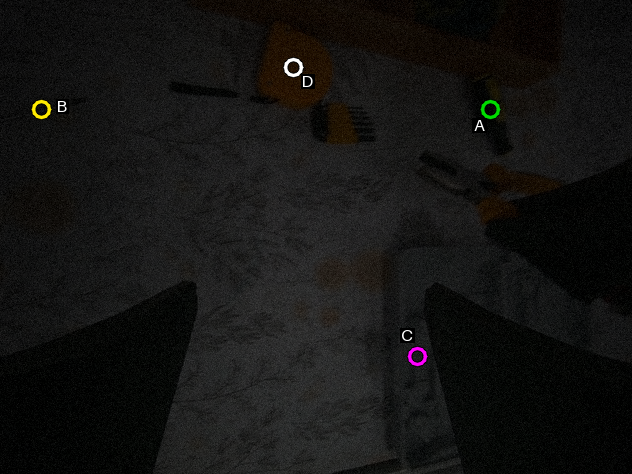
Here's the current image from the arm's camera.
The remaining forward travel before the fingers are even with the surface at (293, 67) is 22.1 centimeters.
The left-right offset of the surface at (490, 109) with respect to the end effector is 17.4 centimeters right.
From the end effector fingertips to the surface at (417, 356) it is 24.7 centimeters.
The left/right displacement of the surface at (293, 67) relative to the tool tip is 1.5 centimeters left.
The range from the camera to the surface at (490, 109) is 37.6 centimeters.
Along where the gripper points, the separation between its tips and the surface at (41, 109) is 15.5 centimeters.
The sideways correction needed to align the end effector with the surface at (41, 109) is 18.6 centimeters left.
